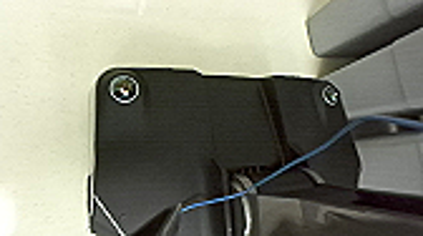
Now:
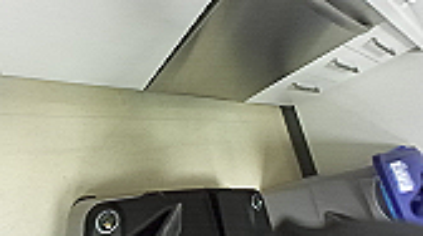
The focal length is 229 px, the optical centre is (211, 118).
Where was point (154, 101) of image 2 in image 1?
out of view
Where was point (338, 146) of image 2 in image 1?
out of view
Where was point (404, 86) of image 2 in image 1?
out of view
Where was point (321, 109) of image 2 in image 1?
out of view
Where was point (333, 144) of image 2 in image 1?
out of view
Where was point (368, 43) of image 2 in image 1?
out of view
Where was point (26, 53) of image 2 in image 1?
out of view
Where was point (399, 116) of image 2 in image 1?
out of view
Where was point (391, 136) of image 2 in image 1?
out of view
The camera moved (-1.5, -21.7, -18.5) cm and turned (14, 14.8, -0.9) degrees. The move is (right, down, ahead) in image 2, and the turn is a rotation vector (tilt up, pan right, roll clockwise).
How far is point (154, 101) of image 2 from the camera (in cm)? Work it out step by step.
In image 1: out of view, so can't triangulate
Depth ≈ 112.8 cm
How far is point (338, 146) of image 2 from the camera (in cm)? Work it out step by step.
In image 1: out of view, so can't triangulate
Depth ≈ 130.9 cm
